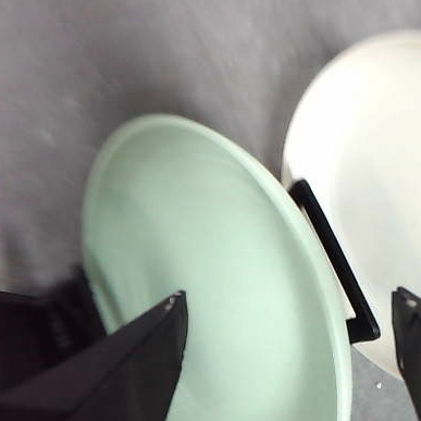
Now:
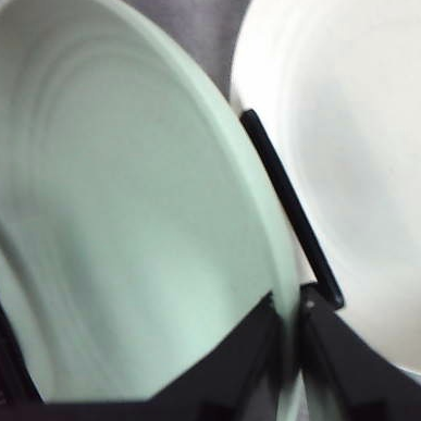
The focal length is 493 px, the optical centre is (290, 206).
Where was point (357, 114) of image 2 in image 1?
[386, 182]
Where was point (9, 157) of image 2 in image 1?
[119, 216]
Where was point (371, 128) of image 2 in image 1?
[398, 193]
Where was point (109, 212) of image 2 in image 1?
[199, 257]
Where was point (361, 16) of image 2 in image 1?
[388, 110]
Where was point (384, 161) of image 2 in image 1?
[409, 219]
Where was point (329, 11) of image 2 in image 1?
[363, 106]
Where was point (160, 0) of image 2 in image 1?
[225, 94]
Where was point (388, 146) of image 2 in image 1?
[412, 207]
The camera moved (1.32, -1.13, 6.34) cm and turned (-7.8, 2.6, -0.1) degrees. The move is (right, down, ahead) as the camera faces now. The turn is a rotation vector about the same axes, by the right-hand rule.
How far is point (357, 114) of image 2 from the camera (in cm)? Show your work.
In image 1: (386, 182)
Lens distortion: small
Without the rotation = (386, 182) rotated by (7.8, -2.6, 0.1) degrees = (364, 114)
Parallax in x = 364 - 357 = 7 px, too small to triangulate
Depth ~ 24.7 cm
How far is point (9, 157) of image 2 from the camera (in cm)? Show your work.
In image 1: (119, 216)
Lens distortion: small
Without the rotation = (119, 216) rotated by (7.8, -2.6, 0.1) degrees = (92, 148)
Parallax in x = 92 - 9 = 83 px
Pixels from centre = 92 - 290 = -198 px
Depth = (focal length * move right - pixels from centre * move ahead) / parallax = (493 * 1.32 - (-198) * 6.34) / 83 = (650.76 - (-1255.32)) / 83 = 1906.08 / 83 = 23.0 cm
